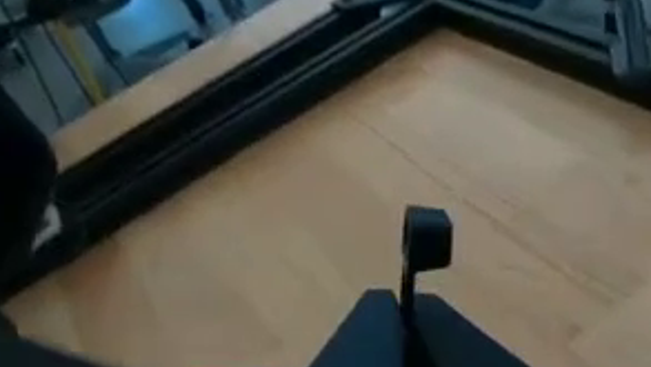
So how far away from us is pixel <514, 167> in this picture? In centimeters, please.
Approx. 35.5 centimeters
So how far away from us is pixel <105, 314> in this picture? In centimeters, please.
Approx. 38.0 centimeters
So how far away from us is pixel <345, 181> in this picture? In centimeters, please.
Approx. 39.7 centimeters
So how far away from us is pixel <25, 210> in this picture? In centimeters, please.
Approx. 19.5 centimeters
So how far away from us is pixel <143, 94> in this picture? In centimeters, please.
Approx. 54.9 centimeters
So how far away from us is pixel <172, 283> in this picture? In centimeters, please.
Approx. 38.2 centimeters
